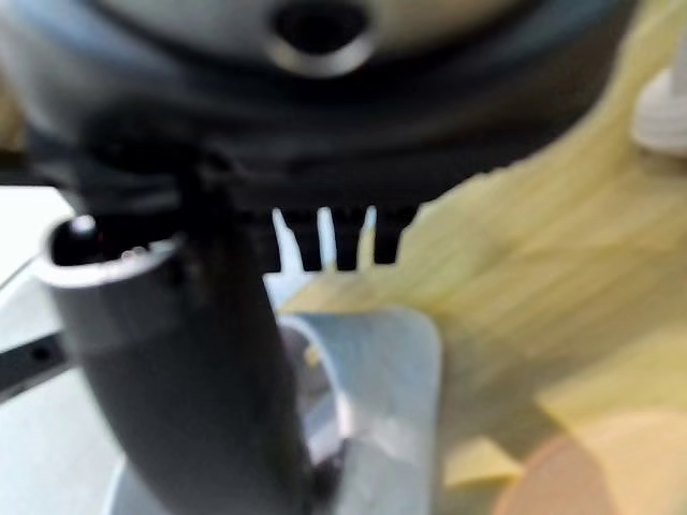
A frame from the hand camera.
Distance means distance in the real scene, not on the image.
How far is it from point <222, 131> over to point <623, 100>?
22.6 cm
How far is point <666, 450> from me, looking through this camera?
9.1 cm
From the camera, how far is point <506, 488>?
11.5 cm
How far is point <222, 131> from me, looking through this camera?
4.9 cm
